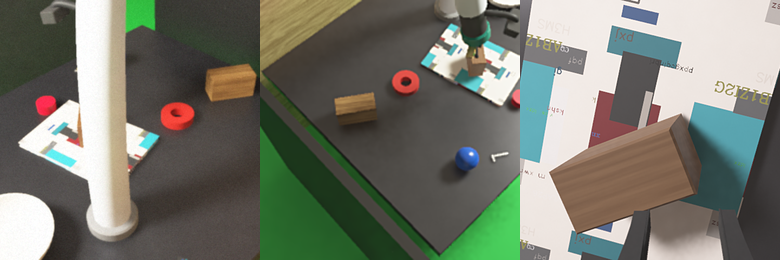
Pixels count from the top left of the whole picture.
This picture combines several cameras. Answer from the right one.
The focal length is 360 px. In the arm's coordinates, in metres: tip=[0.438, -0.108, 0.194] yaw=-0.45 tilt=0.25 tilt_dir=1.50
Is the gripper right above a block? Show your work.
Block: pixel (629, 175)
Where the gripper would land: (698, 152)
Offset right in the picture ≈ -0.033 m
Offset up in the picture ≈ 0.002 m
Picture right, in the arm's axes = (cos(yaw), sin(yaw)) = (cos(-0.45), sin(-0.45)) = (0.900, -0.435)
Picture up, in the arm's axes = (-sin(yaw), cos(yaw)) = (0.435, 0.900)
Move = offset right × picture right + offset up × picture up = -0.033 × (0.900, -0.435) + 0.002 × (0.435, 0.900) = (-0.029, 0.016) m
Target = tip + move = (0.438, -0.108) + (-0.029, 0.016) = (0.409, -0.092) m
Distance to move = √((-0.029)² + 0.016²) = 0.033 m
Lined up (within 0.02 m)? 0.033 ≥ 0.02, so no
